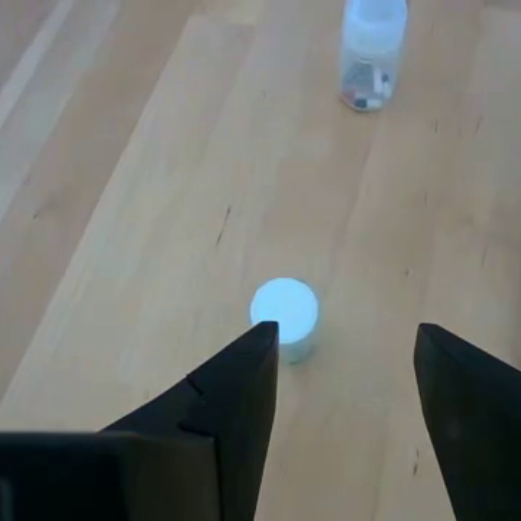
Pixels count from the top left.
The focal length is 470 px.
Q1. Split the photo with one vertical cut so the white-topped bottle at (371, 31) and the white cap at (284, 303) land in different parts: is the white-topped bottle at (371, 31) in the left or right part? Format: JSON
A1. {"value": "right"}

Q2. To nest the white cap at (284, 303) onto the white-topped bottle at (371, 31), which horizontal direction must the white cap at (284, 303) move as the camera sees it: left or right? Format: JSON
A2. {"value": "right"}

